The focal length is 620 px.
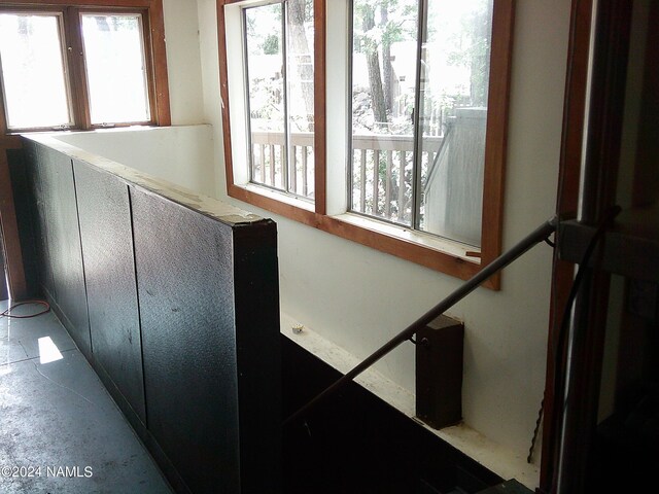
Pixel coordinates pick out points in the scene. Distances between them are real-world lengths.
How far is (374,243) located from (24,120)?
2.73 m

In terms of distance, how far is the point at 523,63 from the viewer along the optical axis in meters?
2.19

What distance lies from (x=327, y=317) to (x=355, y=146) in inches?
40.3

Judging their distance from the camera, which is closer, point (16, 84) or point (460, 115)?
point (460, 115)

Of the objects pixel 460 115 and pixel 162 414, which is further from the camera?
pixel 460 115

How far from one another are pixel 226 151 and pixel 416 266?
2.34 metres

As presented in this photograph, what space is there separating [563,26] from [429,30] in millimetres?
840

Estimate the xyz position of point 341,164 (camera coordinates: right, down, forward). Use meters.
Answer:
(0.07, -0.47, 3.53)

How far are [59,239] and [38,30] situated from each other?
192cm

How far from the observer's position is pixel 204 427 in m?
1.59

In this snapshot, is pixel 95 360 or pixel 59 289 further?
pixel 59 289

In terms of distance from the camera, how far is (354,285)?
339 centimetres

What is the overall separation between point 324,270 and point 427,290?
0.99 m

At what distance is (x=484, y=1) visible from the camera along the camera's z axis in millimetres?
2443

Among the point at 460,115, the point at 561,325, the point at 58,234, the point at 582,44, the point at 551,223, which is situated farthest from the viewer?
the point at 58,234

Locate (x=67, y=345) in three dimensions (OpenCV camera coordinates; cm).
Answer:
(-129, 49, 304)

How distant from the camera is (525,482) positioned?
90.9 inches

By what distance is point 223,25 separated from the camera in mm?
4375

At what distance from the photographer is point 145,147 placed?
4602 millimetres

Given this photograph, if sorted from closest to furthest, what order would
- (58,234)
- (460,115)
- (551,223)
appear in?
(551,223) < (460,115) < (58,234)

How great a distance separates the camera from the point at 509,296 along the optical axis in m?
2.39

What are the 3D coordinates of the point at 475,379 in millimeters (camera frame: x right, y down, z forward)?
(623, 566, 2639)

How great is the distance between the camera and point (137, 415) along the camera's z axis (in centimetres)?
219
